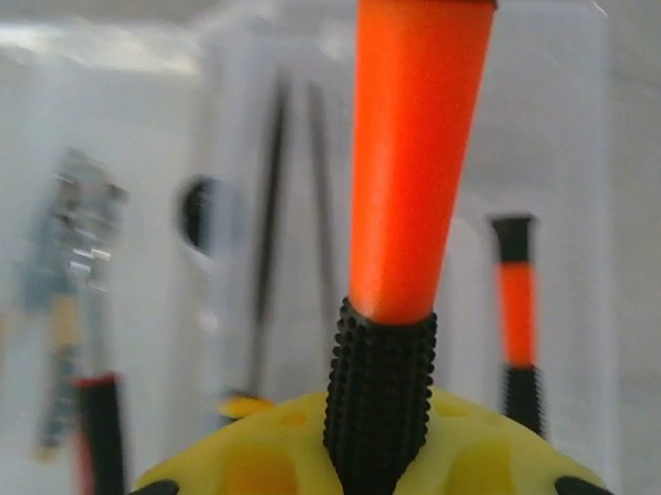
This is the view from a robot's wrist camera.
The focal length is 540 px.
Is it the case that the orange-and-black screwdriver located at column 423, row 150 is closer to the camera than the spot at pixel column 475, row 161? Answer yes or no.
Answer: yes
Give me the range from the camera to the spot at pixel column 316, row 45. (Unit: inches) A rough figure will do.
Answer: roughly 8 in
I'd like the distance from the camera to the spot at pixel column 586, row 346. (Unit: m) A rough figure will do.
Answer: roughly 0.28 m
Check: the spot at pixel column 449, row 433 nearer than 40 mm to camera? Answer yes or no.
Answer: no
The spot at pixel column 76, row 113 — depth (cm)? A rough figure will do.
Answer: roughly 31 cm
